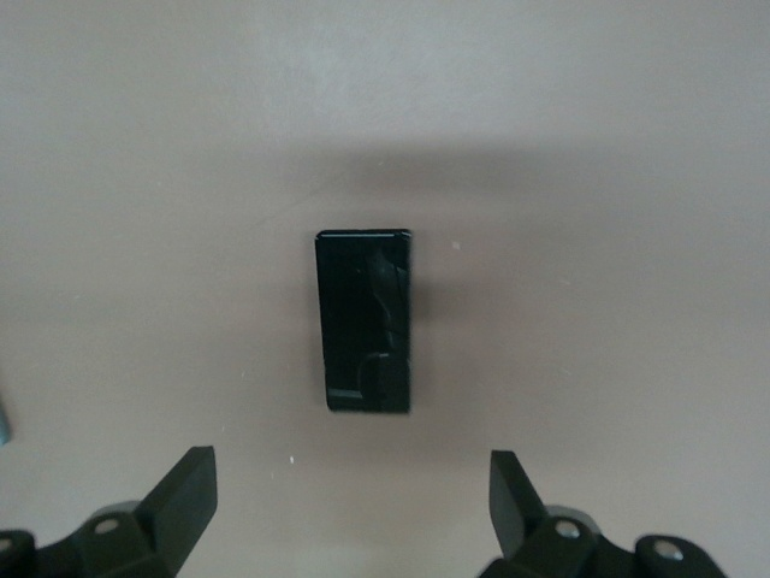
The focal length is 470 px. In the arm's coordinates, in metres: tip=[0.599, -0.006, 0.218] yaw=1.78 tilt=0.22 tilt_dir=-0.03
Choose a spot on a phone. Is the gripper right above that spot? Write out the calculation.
Phone: pixel (365, 319)
Going straight down, the gripper lands at: (384, 283)
Offset right in the picture ≈ -0.016 m
Offset up in the picture ≈ -0.030 m
Picture right, in the arm's axes = (cos(yaw), sin(yaw)) = (cos(1.78), sin(1.78)) = (-0.208, 0.978)
Picture up, in the arm's axes = (-sin(yaw), cos(yaw)) = (-0.978, -0.208)
Move = offset right * picture right + offset up * picture up = -0.016 * (-0.208, 0.978) + (-0.030) * (-0.978, -0.208) = (0.033, -0.009) m
Goal = tip + move = (0.599, -0.006) + (0.033, -0.009) = (0.632, -0.015) m
Distance to move = sqrt(0.033^2 + (-0.009)^2) = 0.034 m
Lined up (within 0.02 m)? 0.034 >= 0.02, so no
